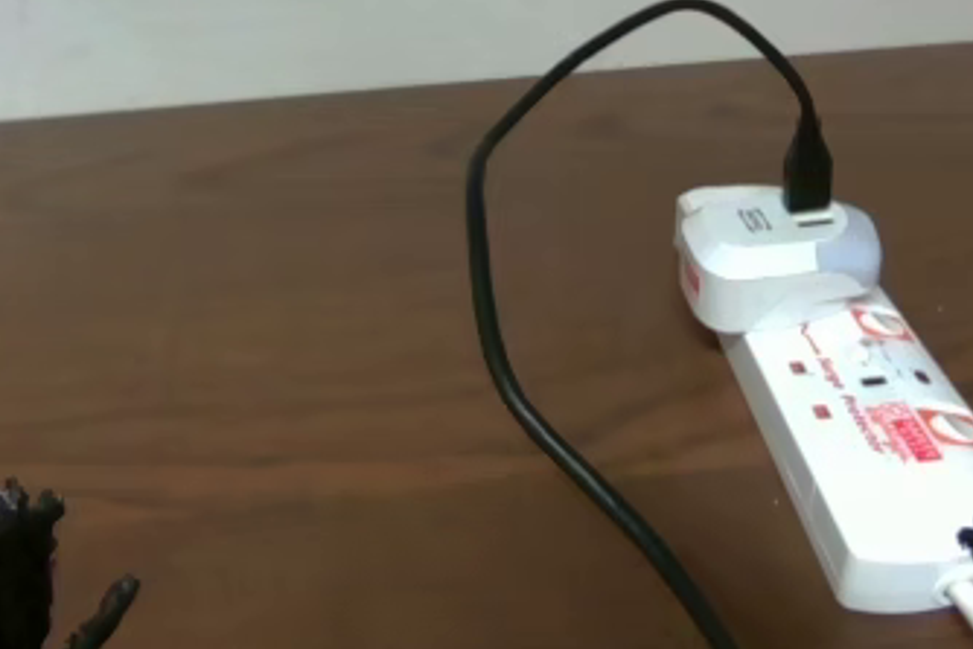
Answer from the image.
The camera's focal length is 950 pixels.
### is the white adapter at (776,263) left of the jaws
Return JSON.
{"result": false}

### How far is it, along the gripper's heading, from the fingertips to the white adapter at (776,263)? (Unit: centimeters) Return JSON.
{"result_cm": 23.3}

